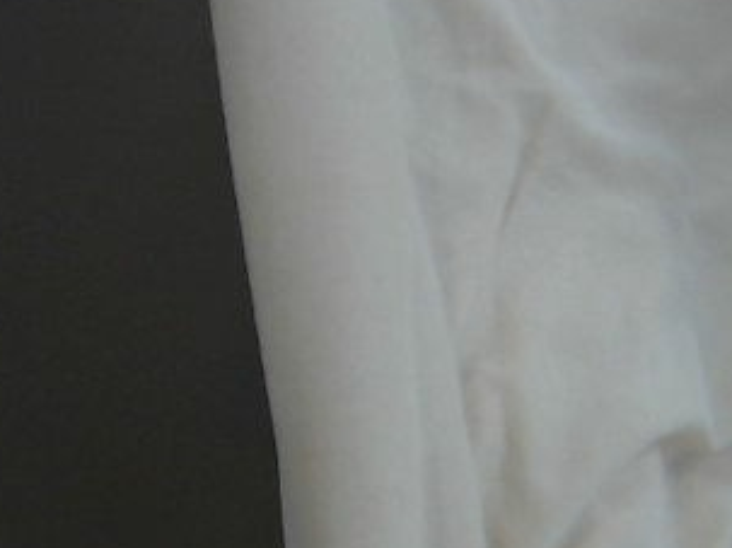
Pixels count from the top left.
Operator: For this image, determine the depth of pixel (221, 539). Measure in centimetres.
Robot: Estimated at 20.8 centimetres.
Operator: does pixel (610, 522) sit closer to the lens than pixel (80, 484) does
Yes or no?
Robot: No.
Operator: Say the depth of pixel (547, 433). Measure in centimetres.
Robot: 22.2 centimetres or so.
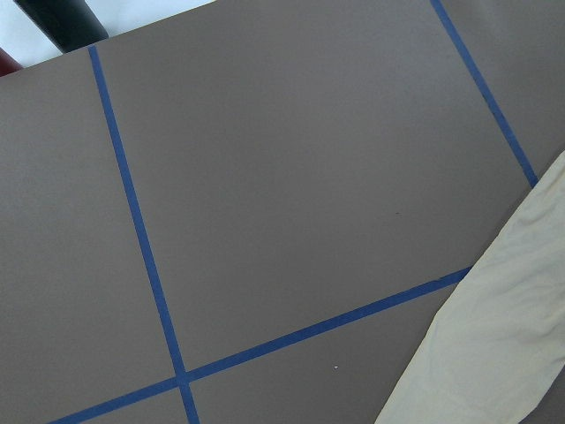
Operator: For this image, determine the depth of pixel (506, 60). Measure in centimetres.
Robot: Estimated at 45.7 centimetres.
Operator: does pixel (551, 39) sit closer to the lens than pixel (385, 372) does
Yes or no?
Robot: No.
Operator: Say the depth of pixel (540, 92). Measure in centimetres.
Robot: 44.6 centimetres or so.
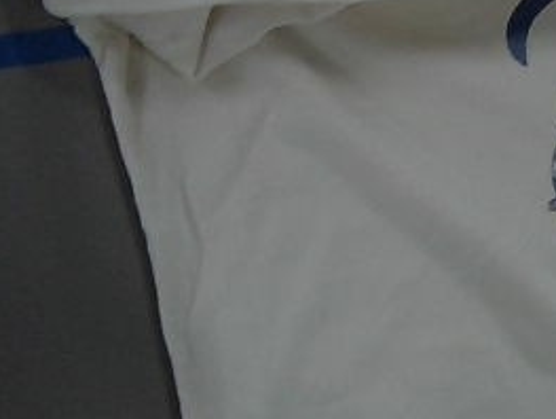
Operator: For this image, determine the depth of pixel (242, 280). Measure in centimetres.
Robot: Estimated at 28.6 centimetres.
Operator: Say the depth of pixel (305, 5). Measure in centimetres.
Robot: 28.7 centimetres or so.
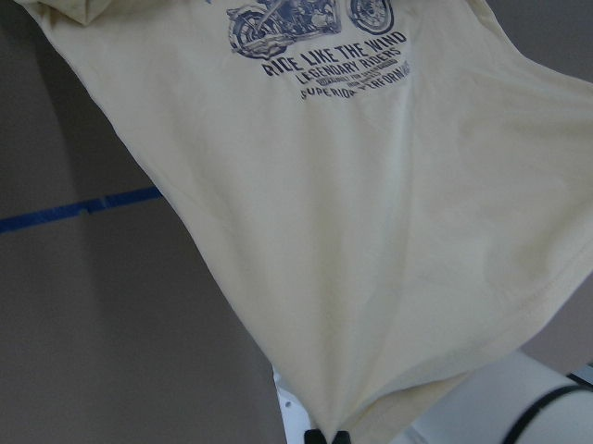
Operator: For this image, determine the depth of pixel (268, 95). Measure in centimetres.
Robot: Estimated at 31.4 centimetres.
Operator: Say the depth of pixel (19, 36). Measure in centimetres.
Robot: 30.3 centimetres or so.
